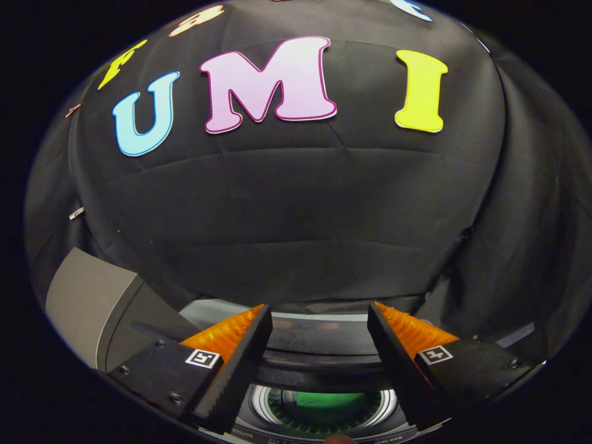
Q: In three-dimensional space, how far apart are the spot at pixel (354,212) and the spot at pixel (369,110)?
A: 35.8 centimeters
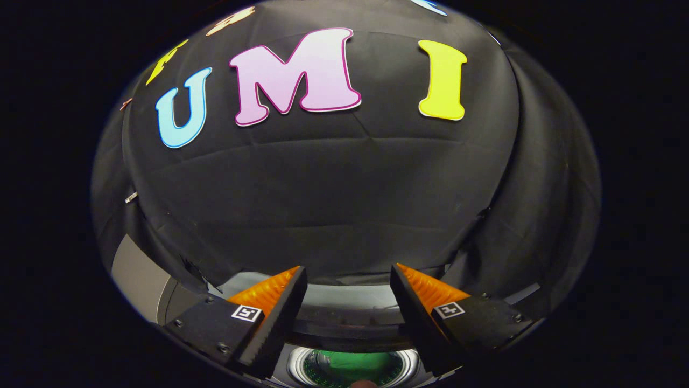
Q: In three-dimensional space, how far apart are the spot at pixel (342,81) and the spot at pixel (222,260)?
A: 115.8 centimeters
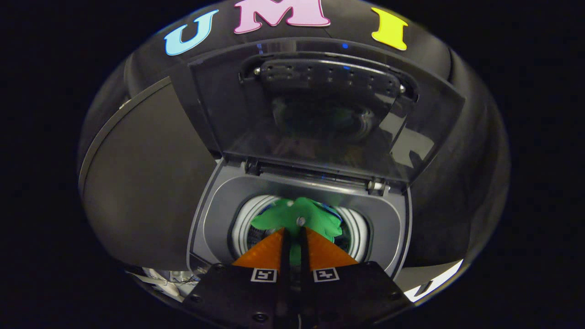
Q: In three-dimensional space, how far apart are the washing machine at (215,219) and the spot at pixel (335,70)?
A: 32.3 centimeters
